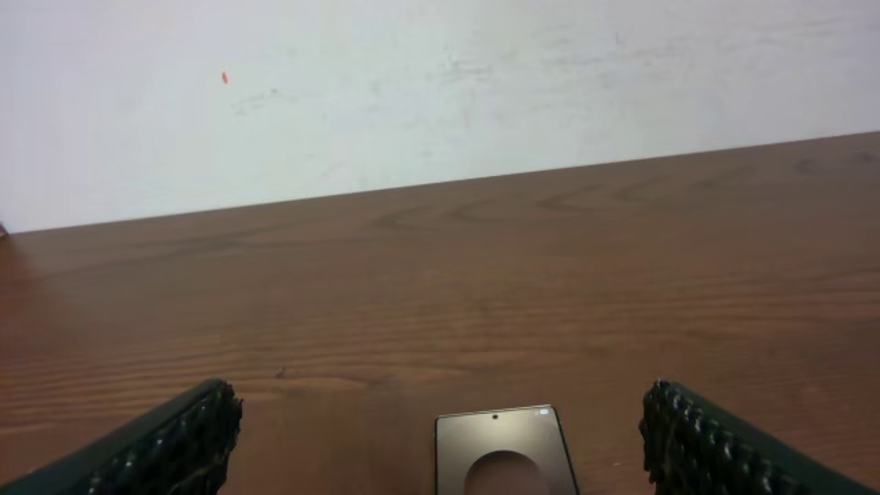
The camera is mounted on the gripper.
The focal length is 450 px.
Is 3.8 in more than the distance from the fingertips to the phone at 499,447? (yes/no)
no
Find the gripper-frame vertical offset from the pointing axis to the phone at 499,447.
5.6 in down
